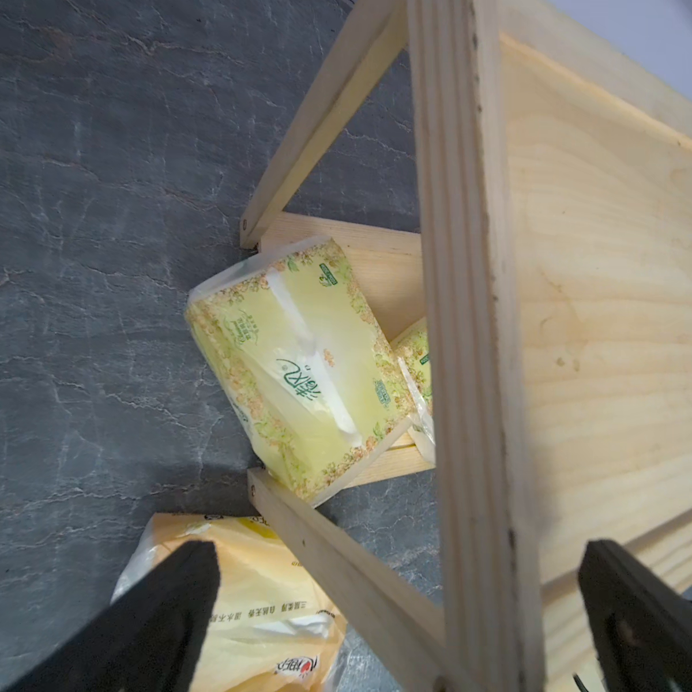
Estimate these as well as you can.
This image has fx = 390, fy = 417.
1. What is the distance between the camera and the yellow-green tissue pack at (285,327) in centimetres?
Roughly 22.1 centimetres
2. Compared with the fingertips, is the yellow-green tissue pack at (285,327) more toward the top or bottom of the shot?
Top
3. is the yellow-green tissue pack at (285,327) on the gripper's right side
No
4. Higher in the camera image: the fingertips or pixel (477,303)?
Pixel (477,303)
